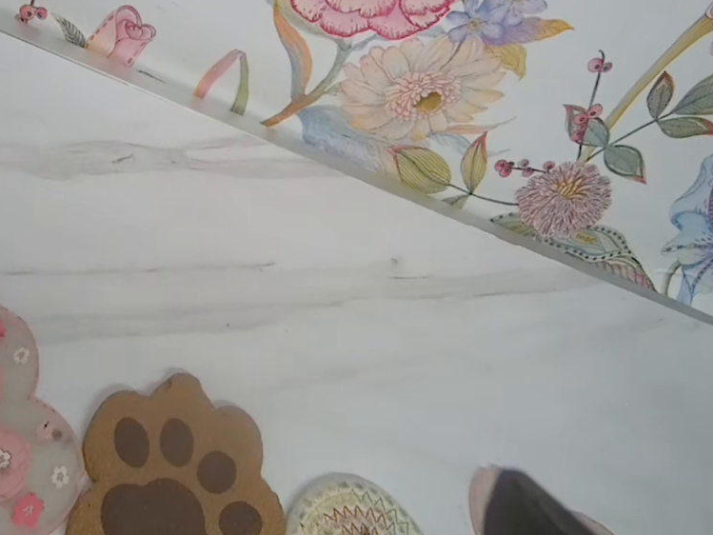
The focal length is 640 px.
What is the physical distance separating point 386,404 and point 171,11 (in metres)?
0.335

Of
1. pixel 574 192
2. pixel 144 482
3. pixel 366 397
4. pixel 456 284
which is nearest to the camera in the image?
pixel 144 482

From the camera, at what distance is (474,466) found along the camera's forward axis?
49.0cm

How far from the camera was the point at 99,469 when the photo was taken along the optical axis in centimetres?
33.1

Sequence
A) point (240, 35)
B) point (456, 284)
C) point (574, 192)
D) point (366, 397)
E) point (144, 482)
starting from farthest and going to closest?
point (574, 192) → point (456, 284) → point (240, 35) → point (366, 397) → point (144, 482)

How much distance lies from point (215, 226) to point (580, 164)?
0.374m

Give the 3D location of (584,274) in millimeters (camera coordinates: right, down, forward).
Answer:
(203, -2, 704)

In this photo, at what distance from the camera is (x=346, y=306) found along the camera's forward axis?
0.504 m

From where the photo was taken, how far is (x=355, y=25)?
1.788 feet

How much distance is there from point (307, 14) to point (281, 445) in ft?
1.056

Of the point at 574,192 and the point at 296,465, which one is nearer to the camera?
the point at 296,465

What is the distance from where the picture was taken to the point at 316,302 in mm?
490

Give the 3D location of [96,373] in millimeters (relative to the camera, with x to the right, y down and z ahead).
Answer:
(-150, 59, 361)

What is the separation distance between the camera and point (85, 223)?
0.407m

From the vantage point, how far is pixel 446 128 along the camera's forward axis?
2.074 ft

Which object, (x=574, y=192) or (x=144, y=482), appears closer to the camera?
(x=144, y=482)

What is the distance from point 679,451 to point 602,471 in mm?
98

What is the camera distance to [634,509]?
1.816 ft

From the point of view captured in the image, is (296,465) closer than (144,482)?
No

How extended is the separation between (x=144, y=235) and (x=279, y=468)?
163mm

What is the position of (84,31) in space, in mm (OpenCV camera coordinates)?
(-239, -194, 513)

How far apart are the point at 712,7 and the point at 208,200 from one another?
419mm

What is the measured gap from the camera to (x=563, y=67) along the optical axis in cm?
59.9
